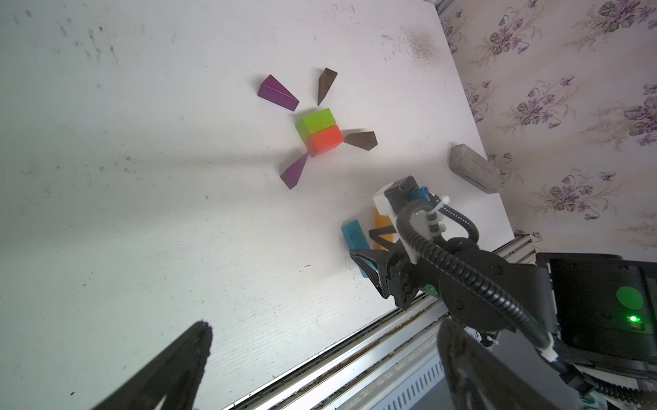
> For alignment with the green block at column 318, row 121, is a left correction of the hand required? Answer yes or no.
yes
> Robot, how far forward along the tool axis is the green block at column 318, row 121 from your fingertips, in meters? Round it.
0.34
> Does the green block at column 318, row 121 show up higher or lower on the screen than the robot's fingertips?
higher
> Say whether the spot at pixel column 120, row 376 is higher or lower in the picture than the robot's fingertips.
lower
